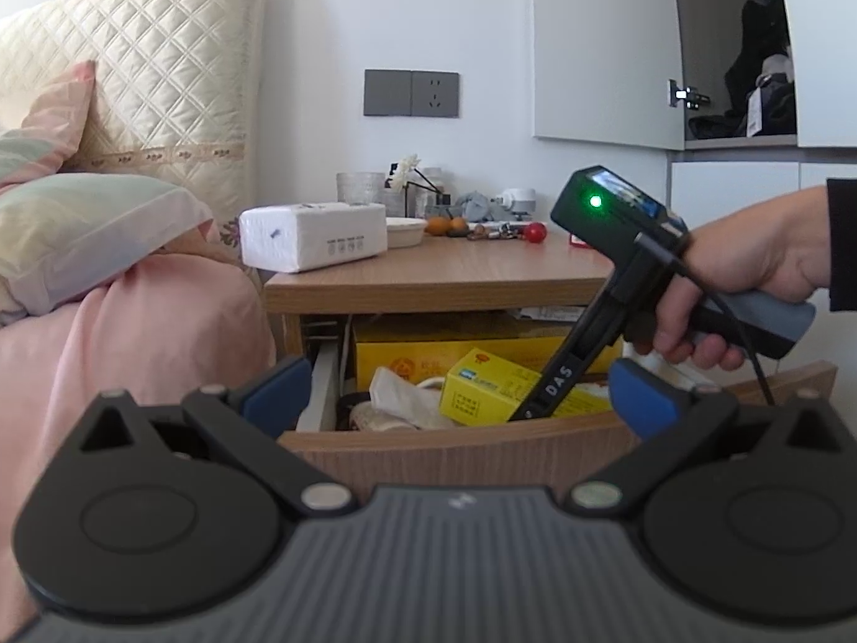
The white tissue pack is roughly 0.06m across.
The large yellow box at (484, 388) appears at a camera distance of 0.34m.
